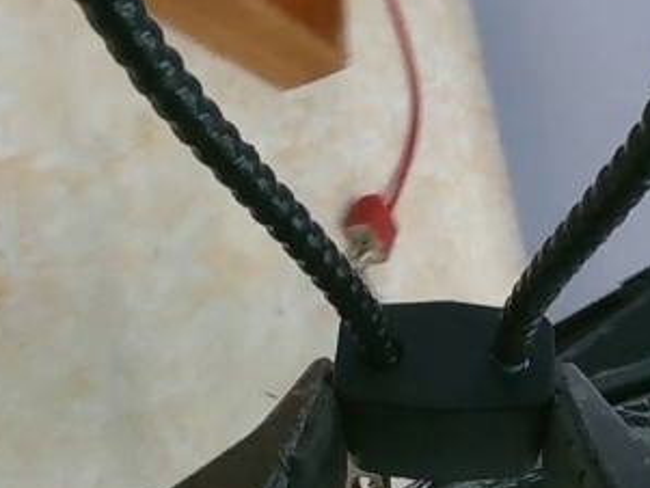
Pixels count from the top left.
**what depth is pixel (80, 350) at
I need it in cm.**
about 35.9 cm

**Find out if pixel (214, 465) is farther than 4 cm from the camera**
yes

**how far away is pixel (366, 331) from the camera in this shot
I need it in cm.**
about 12.1 cm

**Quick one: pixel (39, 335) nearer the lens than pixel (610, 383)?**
no

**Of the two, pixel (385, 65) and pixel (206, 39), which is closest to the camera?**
pixel (206, 39)

